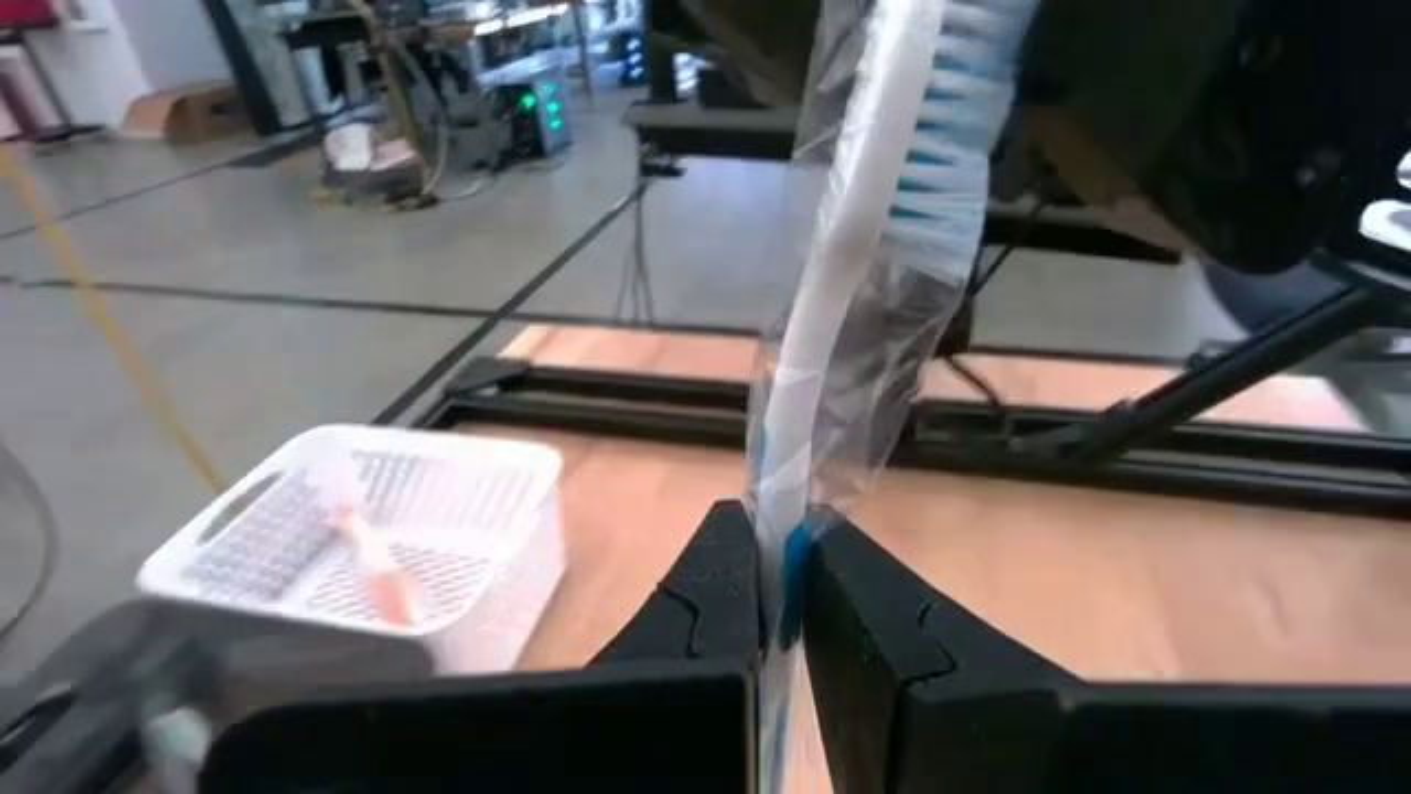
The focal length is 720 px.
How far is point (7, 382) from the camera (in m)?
2.604
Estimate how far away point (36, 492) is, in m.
2.013
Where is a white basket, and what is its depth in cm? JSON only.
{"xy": [457, 488], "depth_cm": 47.7}
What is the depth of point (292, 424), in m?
2.221
